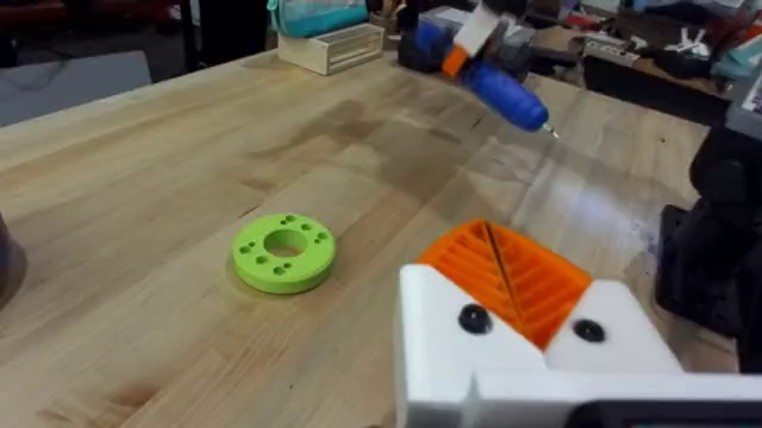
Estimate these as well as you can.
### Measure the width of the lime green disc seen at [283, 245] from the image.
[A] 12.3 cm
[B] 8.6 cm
[B]

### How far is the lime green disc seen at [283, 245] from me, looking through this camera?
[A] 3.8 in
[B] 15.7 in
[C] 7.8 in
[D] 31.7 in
[B]

